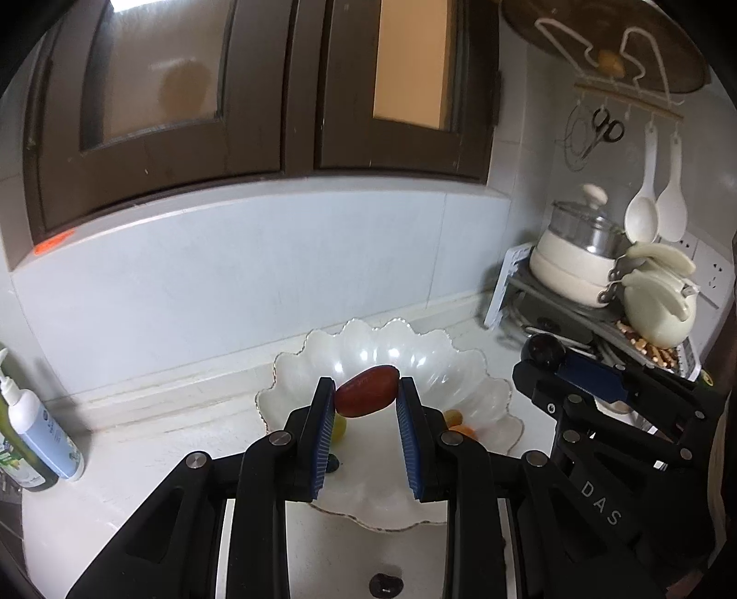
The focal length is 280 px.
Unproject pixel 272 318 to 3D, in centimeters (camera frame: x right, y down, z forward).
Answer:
(-11.6, 0.7, 33.9)

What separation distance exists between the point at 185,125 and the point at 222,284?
0.649 feet

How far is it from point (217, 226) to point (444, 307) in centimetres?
38.7

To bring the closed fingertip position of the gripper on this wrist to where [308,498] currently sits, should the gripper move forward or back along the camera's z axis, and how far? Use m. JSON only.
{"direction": "back", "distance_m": 0.066}

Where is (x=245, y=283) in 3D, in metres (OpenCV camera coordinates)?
(-0.134, -0.033, 0.297)

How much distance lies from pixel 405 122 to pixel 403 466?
1.509 ft

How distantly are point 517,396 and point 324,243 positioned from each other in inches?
14.02

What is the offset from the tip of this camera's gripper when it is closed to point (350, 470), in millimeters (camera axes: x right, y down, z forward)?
(-16, 133, 138)

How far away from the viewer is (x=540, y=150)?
0.429 meters

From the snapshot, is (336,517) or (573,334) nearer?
(336,517)

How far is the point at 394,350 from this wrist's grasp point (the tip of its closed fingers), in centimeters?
26.6

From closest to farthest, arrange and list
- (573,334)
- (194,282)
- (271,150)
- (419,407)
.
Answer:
1. (419,407)
2. (194,282)
3. (271,150)
4. (573,334)

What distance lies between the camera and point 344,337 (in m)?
0.382

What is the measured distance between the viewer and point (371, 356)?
1.279 feet

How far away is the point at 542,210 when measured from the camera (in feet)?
1.763

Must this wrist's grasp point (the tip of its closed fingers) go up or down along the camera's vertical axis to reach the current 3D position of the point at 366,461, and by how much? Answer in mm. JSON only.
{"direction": "down", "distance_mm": 129}

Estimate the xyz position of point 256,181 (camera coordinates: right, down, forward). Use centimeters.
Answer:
(-13.3, -15.9, 30.0)

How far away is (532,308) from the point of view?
543mm

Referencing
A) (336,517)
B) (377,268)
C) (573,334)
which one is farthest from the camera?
(573,334)

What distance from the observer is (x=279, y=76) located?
0.785 ft

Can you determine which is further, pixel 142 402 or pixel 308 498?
pixel 142 402

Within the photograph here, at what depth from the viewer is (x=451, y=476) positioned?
67 millimetres

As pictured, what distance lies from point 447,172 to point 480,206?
85mm

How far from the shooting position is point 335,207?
1.003 feet

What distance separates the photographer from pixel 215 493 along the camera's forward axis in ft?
0.200

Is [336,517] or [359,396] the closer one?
[359,396]

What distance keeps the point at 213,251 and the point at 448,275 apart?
0.368m
